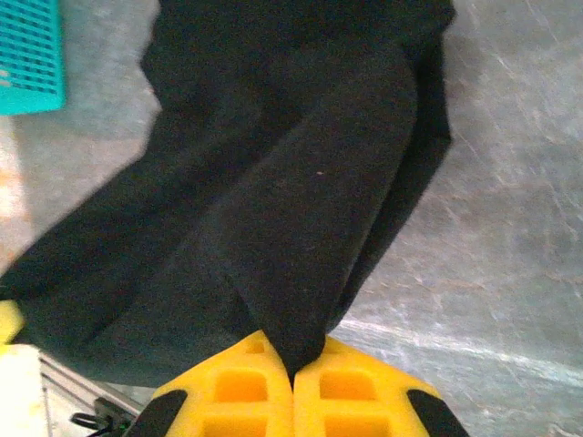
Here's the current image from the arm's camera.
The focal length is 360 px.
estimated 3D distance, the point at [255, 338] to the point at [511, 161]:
181 mm.
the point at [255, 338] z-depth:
86 mm.
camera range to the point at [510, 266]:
204 mm.
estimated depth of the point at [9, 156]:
604 mm.
